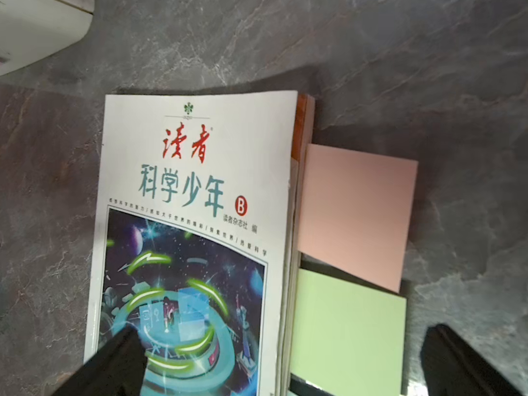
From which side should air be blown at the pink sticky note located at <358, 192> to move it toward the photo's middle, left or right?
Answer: Right.
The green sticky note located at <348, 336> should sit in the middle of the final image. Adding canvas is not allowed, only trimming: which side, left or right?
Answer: Left.
